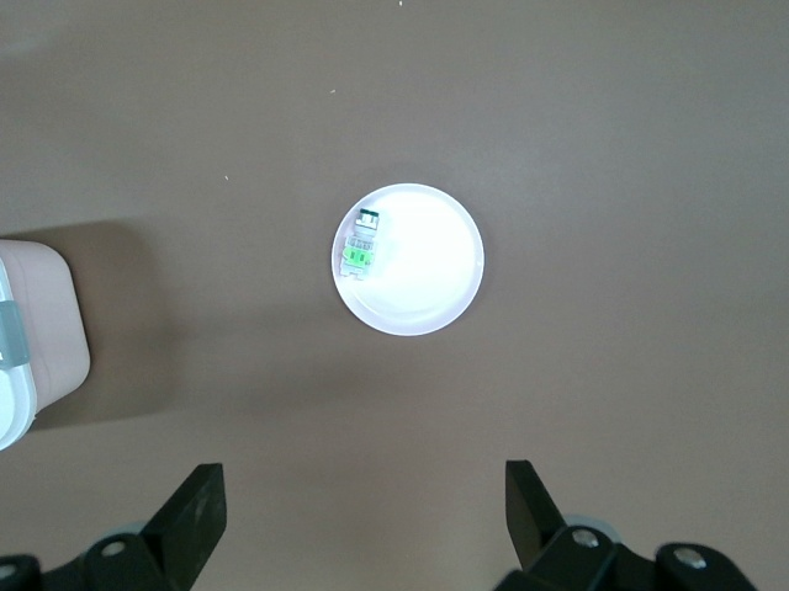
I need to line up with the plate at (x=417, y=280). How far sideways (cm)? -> Right by 4.0 cm.
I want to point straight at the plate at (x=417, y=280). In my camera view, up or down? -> Up.
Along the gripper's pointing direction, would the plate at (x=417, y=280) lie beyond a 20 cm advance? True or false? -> True.
